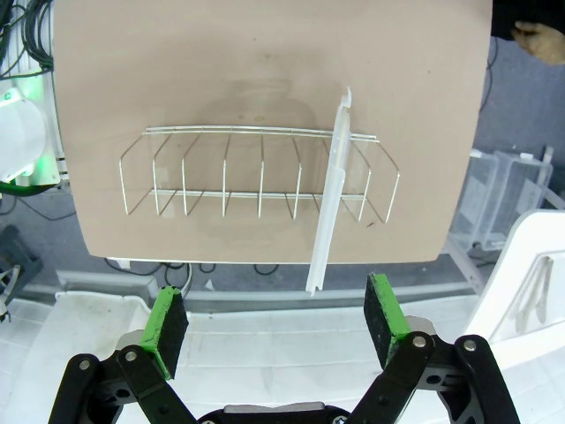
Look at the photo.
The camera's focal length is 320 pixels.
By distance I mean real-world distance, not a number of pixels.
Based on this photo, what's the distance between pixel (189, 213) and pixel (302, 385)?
1148mm.
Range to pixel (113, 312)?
1469mm.
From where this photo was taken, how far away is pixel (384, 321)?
105mm.
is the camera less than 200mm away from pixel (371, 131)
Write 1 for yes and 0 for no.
0
